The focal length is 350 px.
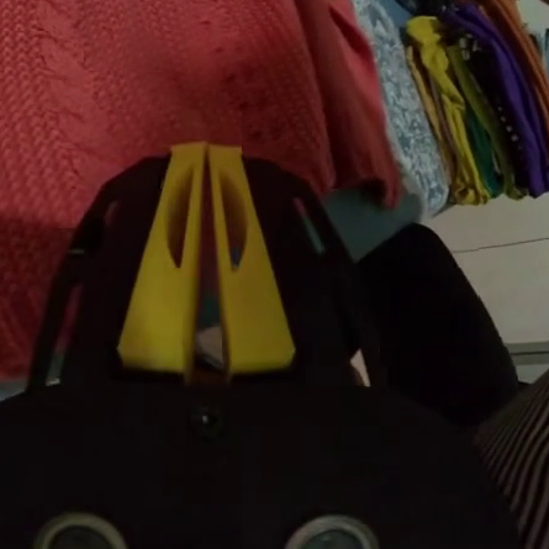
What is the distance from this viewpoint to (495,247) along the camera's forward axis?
5.374 ft

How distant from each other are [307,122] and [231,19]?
12.3 centimetres

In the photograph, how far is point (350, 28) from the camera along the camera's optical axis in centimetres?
38.2

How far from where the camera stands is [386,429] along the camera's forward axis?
60mm

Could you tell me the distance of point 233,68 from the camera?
0.257m

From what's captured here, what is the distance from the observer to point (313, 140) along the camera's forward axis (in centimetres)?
27.1

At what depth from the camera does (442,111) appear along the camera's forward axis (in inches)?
23.95

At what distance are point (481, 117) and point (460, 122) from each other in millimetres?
44

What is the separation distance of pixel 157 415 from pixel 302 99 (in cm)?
26.9

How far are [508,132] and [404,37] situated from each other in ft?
0.943

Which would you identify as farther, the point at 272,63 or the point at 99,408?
the point at 272,63

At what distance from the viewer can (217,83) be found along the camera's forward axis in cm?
25.3

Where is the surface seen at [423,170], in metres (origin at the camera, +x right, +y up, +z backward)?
(0.266, 0.163, -0.568)

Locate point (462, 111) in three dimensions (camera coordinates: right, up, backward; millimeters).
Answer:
(384, 285, -589)

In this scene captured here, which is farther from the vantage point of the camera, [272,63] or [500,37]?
[500,37]

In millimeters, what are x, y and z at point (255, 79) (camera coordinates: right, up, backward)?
(-12, 162, -260)

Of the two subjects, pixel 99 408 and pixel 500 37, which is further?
pixel 500 37

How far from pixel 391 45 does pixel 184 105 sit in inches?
20.46

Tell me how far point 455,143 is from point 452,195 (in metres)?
0.105

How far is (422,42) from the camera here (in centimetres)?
55.7

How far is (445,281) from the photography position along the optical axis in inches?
19.22

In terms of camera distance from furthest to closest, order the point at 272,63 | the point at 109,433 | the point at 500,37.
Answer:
1. the point at 500,37
2. the point at 272,63
3. the point at 109,433

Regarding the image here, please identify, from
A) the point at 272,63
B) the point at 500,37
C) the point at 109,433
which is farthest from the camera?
the point at 500,37
